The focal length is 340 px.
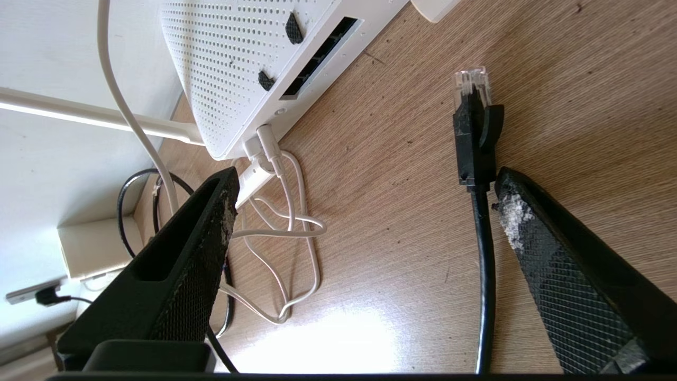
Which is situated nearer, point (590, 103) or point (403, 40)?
point (590, 103)

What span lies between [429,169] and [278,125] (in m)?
0.093

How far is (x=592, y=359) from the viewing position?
0.238 feet

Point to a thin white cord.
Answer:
(285,232)

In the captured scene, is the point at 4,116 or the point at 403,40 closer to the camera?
the point at 403,40

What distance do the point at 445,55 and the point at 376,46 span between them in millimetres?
35

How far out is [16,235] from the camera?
0.431 metres

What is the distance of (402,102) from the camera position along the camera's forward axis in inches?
5.94

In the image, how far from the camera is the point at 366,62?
16.0 centimetres

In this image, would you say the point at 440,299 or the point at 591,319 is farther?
the point at 440,299

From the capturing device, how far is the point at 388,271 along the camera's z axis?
0.583 ft

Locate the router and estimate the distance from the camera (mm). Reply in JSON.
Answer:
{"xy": [232, 69], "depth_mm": 177}

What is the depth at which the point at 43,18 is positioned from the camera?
20.1cm

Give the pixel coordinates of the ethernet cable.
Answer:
(478, 158)

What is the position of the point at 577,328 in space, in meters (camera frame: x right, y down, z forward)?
(0.054, 0.030, 0.077)

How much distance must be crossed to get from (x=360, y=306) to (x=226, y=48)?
158 mm

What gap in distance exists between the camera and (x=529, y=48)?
0.369ft

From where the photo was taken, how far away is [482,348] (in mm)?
136

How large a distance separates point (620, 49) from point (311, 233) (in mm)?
156

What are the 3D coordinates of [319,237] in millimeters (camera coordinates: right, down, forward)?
(-13, 26, 213)
